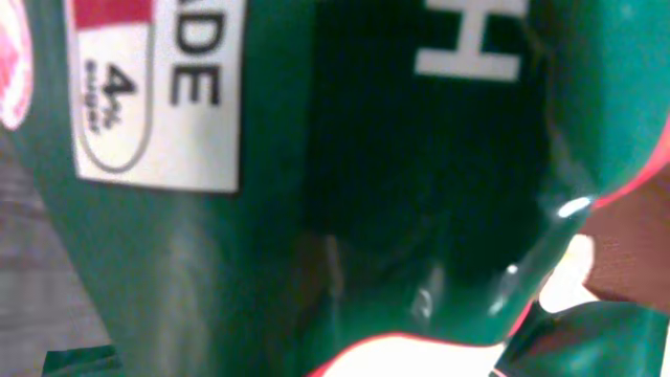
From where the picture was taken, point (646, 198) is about 39 centimeters away.
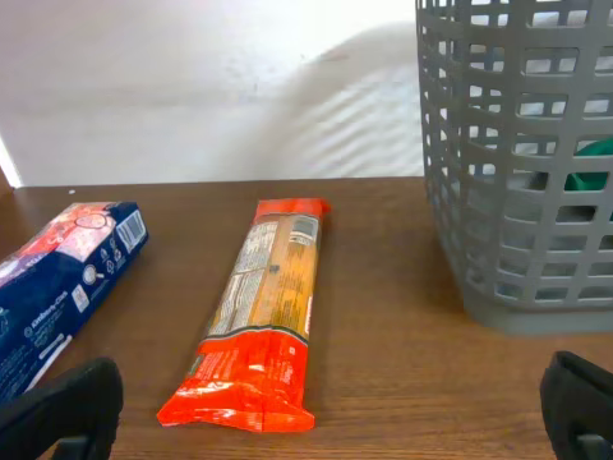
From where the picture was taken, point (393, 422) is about 27 centimeters away.
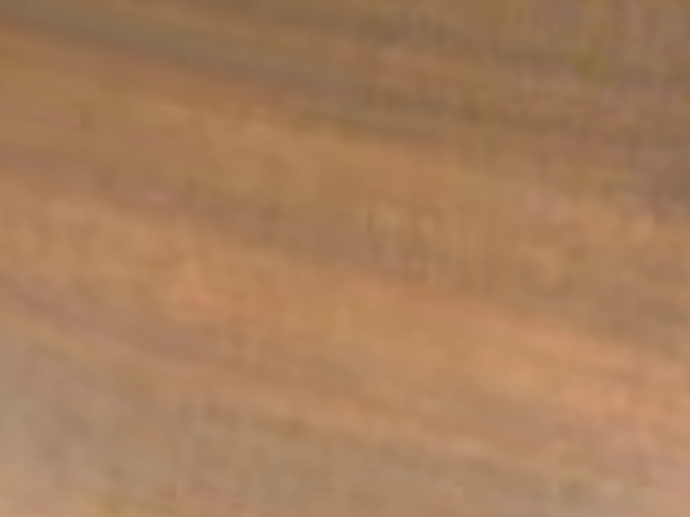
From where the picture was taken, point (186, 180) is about 34 centimeters away.
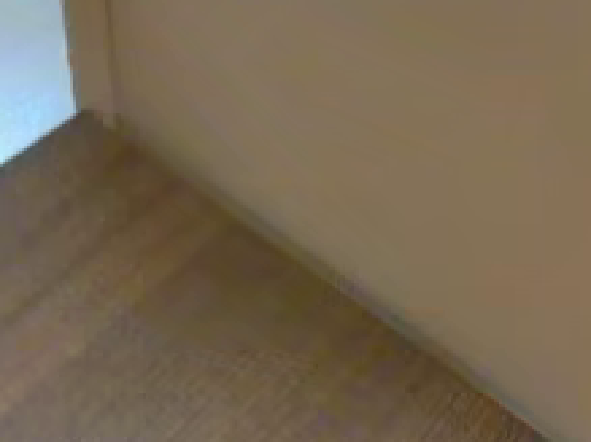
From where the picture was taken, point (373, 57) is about 49 centimeters away.
